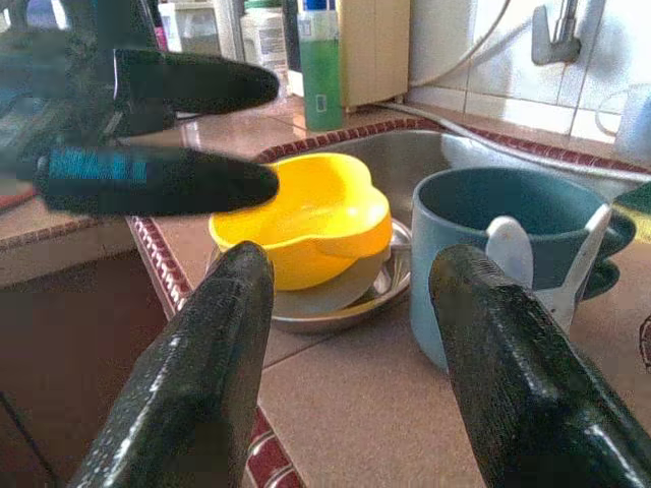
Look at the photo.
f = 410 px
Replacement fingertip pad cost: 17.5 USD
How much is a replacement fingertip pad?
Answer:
17.5 USD
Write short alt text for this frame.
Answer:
Black robot gripper fingers in front of stacked bowls and a teal mug on a kitchen counter by a sink.
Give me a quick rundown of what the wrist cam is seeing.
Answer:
Dark gripper fingers reach over a tiled kitchen counter next to a metal sink. A yellow bowl is stacked in other dishes on the left, and a teal mug with pale utensil handles by it is on the right. Bottles and containers stand in the background near a tiled wall.
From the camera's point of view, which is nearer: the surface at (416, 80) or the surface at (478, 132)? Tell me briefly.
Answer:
Going with the surface at (478, 132).
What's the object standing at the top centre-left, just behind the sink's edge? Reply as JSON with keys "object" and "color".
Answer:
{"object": "bottle", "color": "green"}
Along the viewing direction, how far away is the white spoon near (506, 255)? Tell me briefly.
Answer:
Maybe 15.3 cm.
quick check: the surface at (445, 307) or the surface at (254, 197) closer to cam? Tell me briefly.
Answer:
Closer: the surface at (445, 307)
